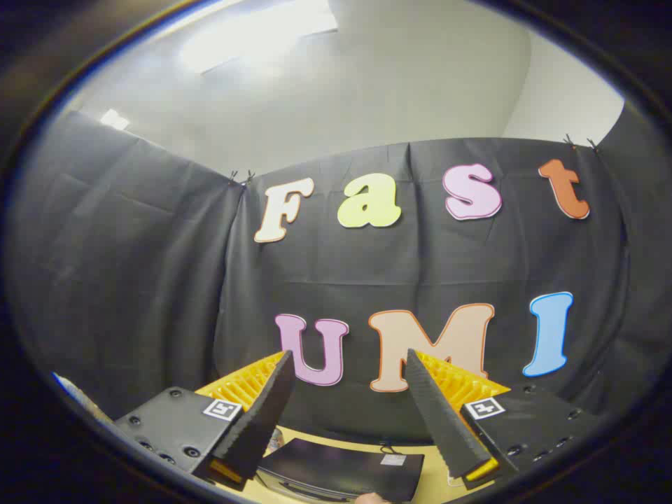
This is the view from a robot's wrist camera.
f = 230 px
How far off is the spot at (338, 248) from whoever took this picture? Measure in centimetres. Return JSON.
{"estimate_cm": 77.1}
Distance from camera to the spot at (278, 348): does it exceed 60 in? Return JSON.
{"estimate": false}
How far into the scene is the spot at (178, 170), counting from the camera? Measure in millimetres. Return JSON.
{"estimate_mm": 871}
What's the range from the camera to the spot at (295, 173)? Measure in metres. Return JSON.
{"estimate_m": 1.023}
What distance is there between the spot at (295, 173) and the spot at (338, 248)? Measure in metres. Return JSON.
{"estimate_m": 0.524}
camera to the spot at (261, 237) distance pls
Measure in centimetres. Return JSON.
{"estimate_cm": 96.5}
